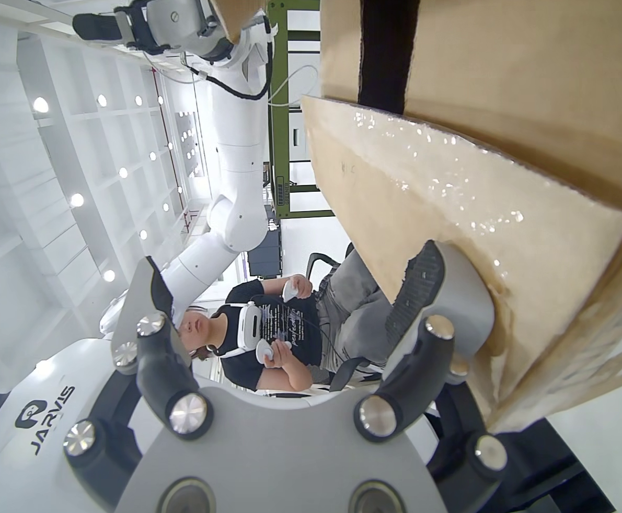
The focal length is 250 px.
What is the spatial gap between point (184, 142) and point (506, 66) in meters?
8.090

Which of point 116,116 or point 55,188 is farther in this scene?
point 116,116

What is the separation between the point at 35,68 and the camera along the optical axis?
309.2cm

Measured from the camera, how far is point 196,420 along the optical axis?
5.4cm

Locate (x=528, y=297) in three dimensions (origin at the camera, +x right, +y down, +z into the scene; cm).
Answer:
(6.0, 1.1, 6.9)

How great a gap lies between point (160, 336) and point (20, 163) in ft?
17.728

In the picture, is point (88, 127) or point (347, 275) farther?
point (88, 127)

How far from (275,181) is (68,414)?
0.760 meters

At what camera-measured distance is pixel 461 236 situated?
0.091 meters

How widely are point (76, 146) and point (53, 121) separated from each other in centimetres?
48.7

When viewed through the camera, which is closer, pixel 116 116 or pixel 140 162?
pixel 116 116

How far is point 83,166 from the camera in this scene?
390.3 cm

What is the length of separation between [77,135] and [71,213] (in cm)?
140.0

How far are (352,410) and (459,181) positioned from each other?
78 millimetres

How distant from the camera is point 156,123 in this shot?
6.057 m

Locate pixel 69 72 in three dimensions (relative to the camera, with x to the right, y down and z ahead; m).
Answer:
(-4.267, -3.258, 3.574)

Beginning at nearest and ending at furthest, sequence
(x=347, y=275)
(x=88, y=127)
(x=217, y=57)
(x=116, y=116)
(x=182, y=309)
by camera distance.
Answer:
1. (x=217, y=57)
2. (x=182, y=309)
3. (x=347, y=275)
4. (x=88, y=127)
5. (x=116, y=116)

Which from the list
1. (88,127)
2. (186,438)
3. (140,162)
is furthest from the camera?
(140,162)

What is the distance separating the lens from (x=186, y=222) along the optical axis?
23.026ft

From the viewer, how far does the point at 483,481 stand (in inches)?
2.31

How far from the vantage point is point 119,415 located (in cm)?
6.4

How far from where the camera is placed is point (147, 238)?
18.395 feet

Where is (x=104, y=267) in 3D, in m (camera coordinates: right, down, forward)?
(-4.093, 0.224, 4.522)
